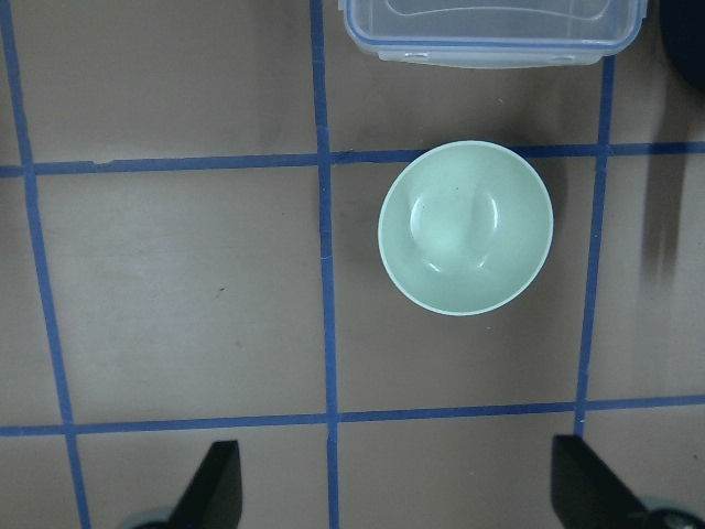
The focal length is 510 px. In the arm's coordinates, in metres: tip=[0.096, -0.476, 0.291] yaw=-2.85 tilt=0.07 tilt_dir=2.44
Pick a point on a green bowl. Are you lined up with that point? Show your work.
Green bowl: pixel (466, 230)
Going straight down, the gripper lands at: (358, 277)
Gap right in the image ≈ 0.092 m
Gap up in the image ≈ 0.040 m
Image right, in the arm's axes = (cos(yaw), sin(yaw)) = (cos(-2.85), sin(-2.85)) = (-0.958, -0.287)
Image up, in the arm's axes = (-sin(yaw), cos(yaw)) = (0.287, -0.958)
Move = gap right × image right + gap up × image up = 0.092 × (-0.958, -0.287) + 0.040 × (0.287, -0.958) = (-0.077, -0.065) m
Target = tip + move = (0.096, -0.476) + (-0.077, -0.065) = (0.019, -0.541) m
Distance to move = √((-0.077)² + (-0.065)²) = 0.101 m
Lined up (within 0.02 m)? 0.101 ≥ 0.02, so no
